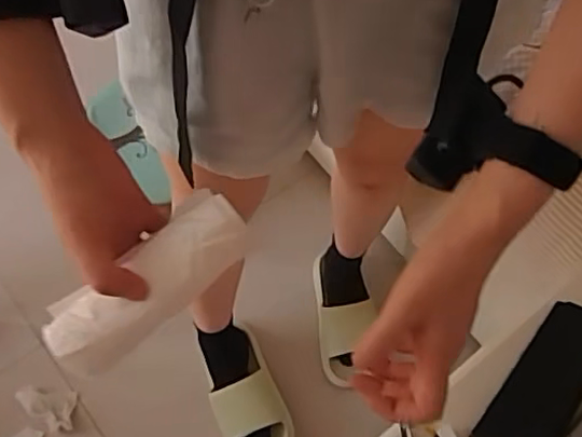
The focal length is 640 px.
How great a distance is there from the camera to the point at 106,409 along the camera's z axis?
1044mm

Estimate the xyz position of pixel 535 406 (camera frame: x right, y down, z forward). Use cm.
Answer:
(21.5, 16.5, 54.0)

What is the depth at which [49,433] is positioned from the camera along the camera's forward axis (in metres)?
1.019

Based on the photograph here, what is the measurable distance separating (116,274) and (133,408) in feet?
2.394

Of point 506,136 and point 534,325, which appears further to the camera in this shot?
point 534,325

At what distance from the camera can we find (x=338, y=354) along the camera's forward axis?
1.063 meters

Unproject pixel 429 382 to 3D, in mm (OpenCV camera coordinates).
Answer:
(81, 96, 363)

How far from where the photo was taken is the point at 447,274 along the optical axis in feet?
1.132

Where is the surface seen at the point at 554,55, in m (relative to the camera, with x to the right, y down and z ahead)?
(0.142, -0.087, 0.338)

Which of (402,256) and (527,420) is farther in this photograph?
(402,256)

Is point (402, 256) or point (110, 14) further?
point (402, 256)

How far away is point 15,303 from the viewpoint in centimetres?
116.8

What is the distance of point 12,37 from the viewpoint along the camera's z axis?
1.255 feet

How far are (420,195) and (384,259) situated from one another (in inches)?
9.45

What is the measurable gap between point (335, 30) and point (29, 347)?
88.9 centimetres

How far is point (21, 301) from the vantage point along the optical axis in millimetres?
1173

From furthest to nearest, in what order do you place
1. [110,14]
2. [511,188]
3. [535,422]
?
[535,422], [110,14], [511,188]

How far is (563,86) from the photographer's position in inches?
12.90

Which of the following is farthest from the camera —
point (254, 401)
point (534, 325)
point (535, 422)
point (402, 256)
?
point (402, 256)

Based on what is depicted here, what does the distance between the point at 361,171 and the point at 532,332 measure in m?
0.266

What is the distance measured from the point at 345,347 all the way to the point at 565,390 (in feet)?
1.792

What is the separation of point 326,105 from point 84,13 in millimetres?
211

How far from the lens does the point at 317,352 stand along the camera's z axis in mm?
1140
